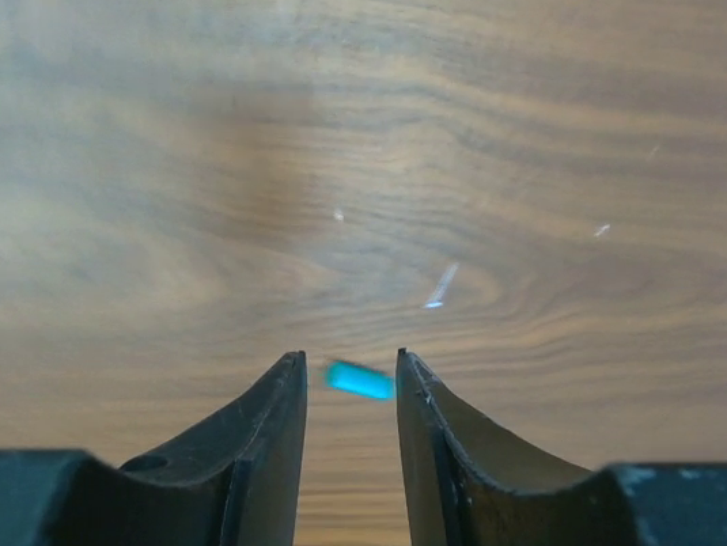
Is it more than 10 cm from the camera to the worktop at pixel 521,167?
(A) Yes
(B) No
A
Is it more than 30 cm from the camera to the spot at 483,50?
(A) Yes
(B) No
B
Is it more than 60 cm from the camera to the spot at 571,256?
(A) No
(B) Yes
A
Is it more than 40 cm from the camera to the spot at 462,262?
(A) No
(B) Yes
A
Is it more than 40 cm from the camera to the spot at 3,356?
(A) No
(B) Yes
A
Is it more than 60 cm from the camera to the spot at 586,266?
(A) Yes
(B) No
B
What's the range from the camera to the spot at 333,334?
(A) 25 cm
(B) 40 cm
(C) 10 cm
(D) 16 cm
A
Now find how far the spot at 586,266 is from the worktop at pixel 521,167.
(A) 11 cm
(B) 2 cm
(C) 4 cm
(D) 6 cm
D
